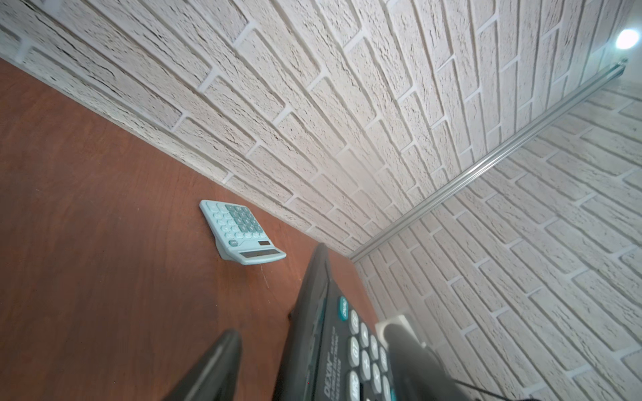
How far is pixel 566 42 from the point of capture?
1.850ft

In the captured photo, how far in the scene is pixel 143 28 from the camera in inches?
13.52

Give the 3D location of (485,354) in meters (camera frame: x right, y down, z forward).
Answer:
(0.441, 0.357, 0.582)

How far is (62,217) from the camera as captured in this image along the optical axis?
0.229m

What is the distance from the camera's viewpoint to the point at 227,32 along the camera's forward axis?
37.2 centimetres

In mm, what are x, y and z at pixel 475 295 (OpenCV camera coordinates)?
(457, 237, 644)

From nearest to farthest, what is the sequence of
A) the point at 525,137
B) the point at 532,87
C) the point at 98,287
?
1. the point at 98,287
2. the point at 532,87
3. the point at 525,137

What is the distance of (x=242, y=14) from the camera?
361 mm

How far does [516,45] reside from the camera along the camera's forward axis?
1.714 ft

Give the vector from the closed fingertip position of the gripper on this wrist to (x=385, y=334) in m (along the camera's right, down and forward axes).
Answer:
(0.031, 0.003, 0.004)

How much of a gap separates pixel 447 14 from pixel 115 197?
2.051ft

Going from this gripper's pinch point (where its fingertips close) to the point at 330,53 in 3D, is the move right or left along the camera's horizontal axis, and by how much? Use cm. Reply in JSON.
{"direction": "right", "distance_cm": 2.8}

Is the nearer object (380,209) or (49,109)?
(49,109)

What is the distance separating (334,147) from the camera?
0.562m

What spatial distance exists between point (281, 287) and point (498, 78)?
0.708 m

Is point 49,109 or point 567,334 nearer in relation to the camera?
point 49,109

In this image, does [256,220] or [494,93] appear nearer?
[256,220]

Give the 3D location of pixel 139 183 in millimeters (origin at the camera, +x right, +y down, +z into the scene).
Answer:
(-256, -31, 326)

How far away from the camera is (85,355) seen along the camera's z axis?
18.5 centimetres

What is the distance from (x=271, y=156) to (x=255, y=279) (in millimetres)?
268

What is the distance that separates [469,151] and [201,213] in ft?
2.599

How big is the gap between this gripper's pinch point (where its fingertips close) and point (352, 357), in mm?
50

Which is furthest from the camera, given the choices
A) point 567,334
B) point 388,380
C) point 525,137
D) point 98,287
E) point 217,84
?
point 525,137

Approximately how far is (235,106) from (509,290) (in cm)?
80.4

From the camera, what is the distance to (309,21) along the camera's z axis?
15.26 inches

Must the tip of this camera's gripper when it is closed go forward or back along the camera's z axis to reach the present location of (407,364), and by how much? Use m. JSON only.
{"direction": "back", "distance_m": 0.026}

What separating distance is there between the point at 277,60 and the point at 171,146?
10.19 inches
